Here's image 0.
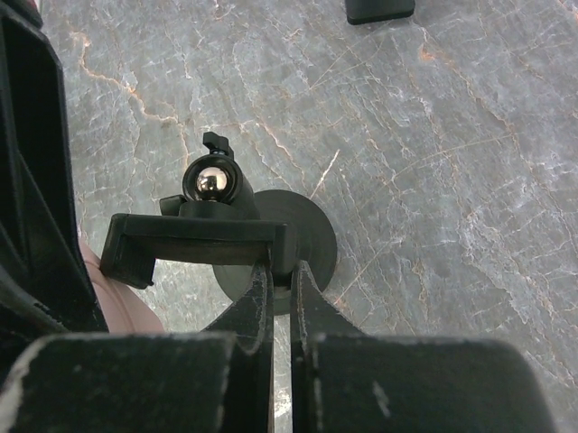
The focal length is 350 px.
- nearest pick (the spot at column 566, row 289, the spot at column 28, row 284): the spot at column 28, row 284
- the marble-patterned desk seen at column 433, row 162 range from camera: 32 centimeters
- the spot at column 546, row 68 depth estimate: 33 centimeters
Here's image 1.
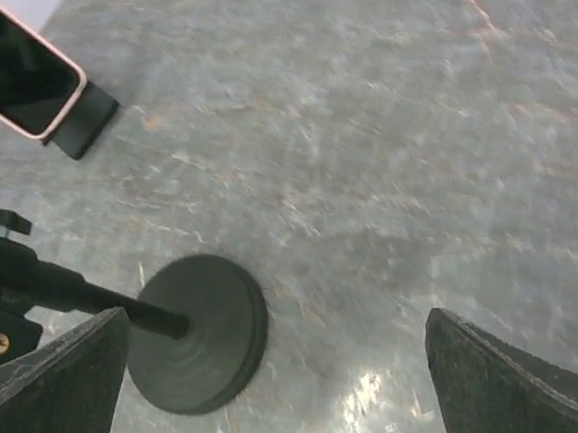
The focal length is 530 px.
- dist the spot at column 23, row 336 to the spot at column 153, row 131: 30 centimeters
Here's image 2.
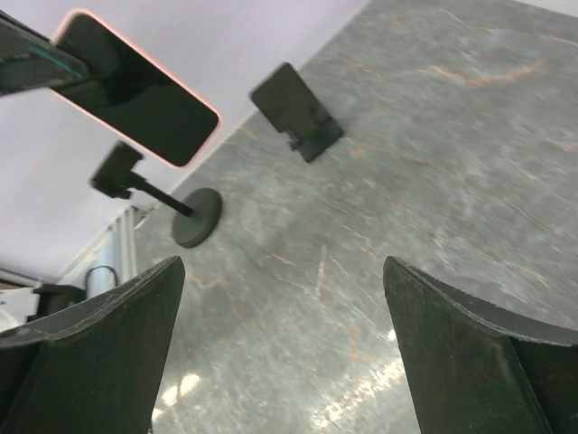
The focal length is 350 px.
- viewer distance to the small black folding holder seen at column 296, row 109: 47 centimeters
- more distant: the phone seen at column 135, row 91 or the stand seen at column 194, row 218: the stand
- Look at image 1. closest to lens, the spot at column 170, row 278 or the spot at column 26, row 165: the spot at column 170, row 278
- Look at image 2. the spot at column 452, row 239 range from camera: 35 centimeters
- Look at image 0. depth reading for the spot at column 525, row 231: 30 centimeters
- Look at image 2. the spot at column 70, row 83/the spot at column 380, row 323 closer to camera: the spot at column 70, row 83
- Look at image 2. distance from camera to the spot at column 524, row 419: 7 centimeters
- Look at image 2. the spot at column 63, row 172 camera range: 69 centimeters
